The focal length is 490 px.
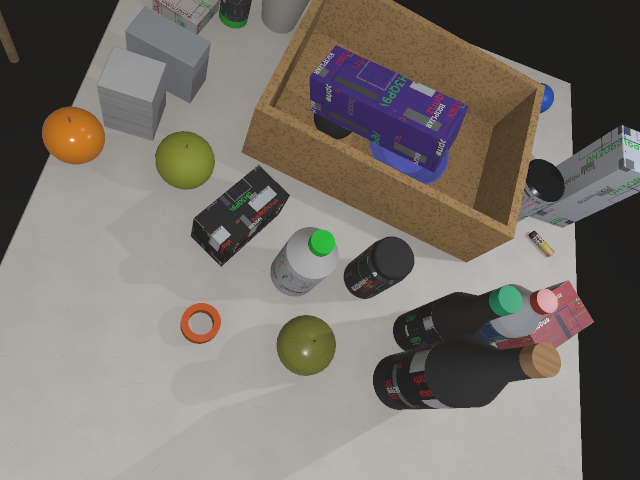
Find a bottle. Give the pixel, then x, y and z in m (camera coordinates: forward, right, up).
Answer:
[458, 373], at (0.508, 0.143, -0.138)

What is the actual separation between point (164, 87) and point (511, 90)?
561 millimetres

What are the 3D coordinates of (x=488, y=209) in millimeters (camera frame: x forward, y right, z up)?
(780, 267, 48)

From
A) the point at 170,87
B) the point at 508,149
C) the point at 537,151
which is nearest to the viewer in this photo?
the point at 170,87

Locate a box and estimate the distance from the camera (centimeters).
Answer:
(132, 93), 61.9 centimeters

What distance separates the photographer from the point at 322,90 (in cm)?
67.9

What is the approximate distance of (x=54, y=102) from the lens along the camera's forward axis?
1.53 metres

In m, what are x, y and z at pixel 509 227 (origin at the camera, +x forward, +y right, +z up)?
(0.699, 0.269, 0.018)

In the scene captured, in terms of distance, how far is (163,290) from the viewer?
648 millimetres

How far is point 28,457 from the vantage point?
54.7 cm

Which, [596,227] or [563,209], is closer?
[563,209]

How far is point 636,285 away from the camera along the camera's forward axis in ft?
6.52

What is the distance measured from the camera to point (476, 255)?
2.533 ft

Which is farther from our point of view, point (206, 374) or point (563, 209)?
point (563, 209)

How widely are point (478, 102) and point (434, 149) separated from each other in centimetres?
29.8

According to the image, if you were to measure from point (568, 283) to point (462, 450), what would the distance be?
0.29 m

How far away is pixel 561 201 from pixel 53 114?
2.500 ft

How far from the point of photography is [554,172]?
77.4 cm

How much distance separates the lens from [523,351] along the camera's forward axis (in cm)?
44.2
